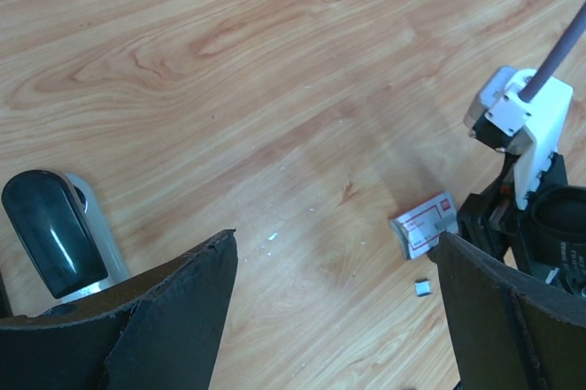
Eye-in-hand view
In camera coordinates, the stapler located at [55, 231] has a depth of 184 millimetres.
The left/right displacement of the stapler located at [55, 231] relative to the tool tip is 137 millimetres left.
